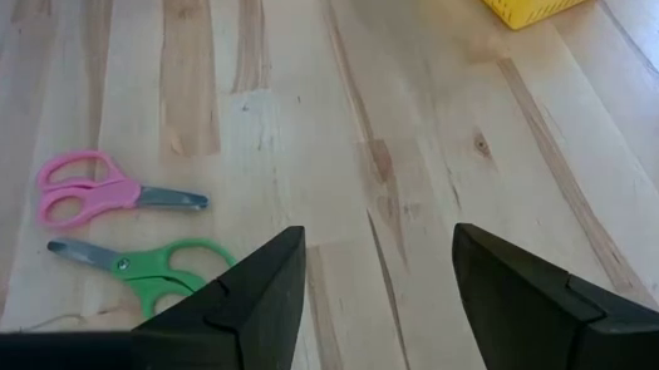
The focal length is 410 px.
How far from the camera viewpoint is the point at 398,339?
218 mm

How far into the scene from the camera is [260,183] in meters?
0.269

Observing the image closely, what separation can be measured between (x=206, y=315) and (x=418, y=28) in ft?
1.009

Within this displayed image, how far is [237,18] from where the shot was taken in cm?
34.2

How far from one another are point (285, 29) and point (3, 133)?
22.4 cm

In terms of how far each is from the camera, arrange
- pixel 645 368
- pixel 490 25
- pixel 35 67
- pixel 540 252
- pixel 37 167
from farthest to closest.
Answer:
pixel 35 67 → pixel 490 25 → pixel 37 167 → pixel 540 252 → pixel 645 368

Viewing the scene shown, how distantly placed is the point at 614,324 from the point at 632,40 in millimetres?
328

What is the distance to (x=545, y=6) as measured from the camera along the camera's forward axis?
279 millimetres

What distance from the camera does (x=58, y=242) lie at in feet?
0.853

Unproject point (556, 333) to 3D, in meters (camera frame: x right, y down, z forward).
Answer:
(0.038, 0.025, 0.066)

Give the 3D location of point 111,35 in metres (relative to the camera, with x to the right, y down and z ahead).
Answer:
(-0.183, -0.125, 0.347)

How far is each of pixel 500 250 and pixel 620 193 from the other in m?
0.207

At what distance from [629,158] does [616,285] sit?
0.087 m

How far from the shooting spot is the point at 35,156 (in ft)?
0.972

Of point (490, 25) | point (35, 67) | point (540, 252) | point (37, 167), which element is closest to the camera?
point (540, 252)

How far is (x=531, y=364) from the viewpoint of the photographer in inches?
2.93

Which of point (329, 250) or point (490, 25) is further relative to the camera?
point (490, 25)

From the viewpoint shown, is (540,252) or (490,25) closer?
(540,252)

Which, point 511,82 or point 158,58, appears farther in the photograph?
point 158,58

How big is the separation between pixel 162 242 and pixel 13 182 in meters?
0.123

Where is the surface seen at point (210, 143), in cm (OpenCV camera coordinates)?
(-8.2, -2.9, 28.7)

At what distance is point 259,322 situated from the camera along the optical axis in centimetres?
6.8

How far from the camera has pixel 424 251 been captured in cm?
23.8
